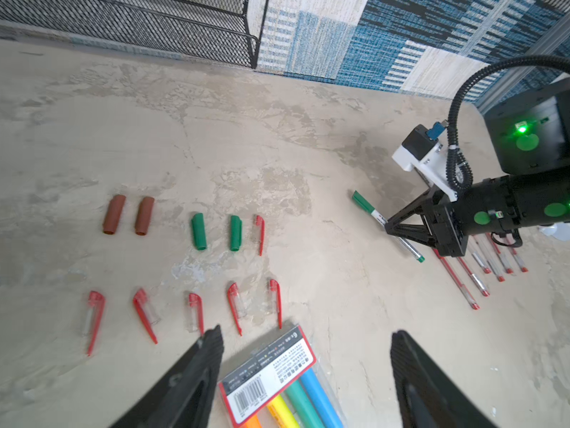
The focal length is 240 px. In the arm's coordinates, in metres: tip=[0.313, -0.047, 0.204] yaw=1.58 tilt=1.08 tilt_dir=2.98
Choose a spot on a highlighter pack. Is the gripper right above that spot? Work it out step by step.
Highlighter pack: at (270, 373)
Where the gripper would land: (248, 365)
Offset right in the image ≈ 0.022 m
Offset up in the image ≈ -0.006 m
Image right, in the arm's axes = (cos(yaw), sin(yaw)) = (cos(1.58), sin(1.58)) = (-0.009, 1.000)
Image up, in the arm's axes = (-sin(yaw), cos(yaw)) = (-1.000, -0.009)
Move = offset right × image right + offset up × image up = 0.022 × (-0.009, 1.000) + (-0.006) × (-1.000, -0.009) = (0.006, 0.022) m
New position = tip + move = (0.313, -0.047) + (0.006, 0.022) = (0.319, -0.025) m
Distance to move = √(0.006² + 0.022²) = 0.023 m
Lined up (within 0.02 m)? 0.023 ≥ 0.02, so no
